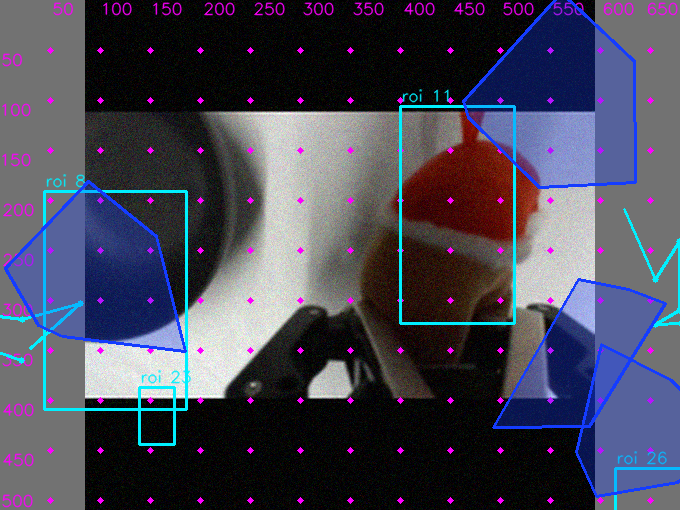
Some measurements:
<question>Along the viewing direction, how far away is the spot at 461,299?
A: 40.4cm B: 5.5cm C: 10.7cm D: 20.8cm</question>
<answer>C</answer>
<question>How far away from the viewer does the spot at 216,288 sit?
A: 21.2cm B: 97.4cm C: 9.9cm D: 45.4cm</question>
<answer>A</answer>
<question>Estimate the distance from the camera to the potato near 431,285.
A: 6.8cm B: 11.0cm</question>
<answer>B</answer>
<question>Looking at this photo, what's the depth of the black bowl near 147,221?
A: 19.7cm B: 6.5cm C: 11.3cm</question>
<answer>A</answer>
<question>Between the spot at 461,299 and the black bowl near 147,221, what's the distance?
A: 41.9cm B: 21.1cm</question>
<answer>B</answer>
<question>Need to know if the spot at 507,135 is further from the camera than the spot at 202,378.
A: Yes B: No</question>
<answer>B</answer>
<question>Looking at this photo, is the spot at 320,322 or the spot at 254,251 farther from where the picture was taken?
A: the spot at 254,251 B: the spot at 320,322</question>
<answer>A</answer>
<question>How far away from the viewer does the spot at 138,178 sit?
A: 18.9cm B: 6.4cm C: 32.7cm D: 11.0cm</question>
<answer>A</answer>
